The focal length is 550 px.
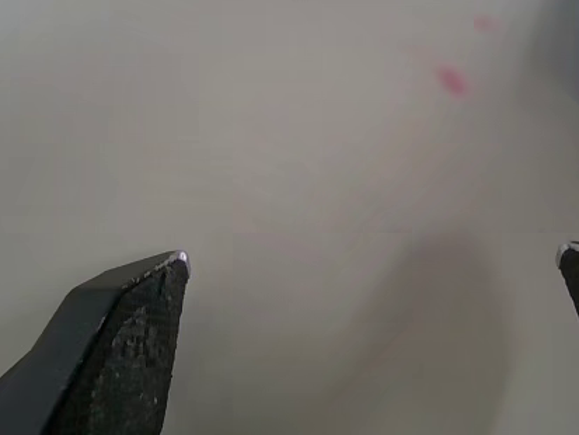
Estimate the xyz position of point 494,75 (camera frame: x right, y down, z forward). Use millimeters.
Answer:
(59, -41, 156)

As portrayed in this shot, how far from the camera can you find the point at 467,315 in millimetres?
116

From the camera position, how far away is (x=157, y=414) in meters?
0.082

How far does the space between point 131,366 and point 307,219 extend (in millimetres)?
58

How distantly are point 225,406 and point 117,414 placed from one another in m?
0.033

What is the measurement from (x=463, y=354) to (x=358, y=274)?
0.089 feet

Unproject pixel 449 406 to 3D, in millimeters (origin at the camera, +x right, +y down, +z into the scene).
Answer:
(31, 37, 107)

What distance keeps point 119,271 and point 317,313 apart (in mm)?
43

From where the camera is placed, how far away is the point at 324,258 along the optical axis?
0.391ft

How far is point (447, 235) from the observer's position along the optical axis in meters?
0.125

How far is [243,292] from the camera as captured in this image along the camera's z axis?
0.112 metres

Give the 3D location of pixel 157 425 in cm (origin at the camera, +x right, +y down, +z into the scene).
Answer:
(-1.9, 3.0, 8.2)

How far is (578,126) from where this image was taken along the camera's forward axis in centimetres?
15.2

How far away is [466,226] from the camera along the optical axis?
12.7 centimetres

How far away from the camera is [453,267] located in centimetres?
12.1

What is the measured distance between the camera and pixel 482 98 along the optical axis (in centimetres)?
15.1
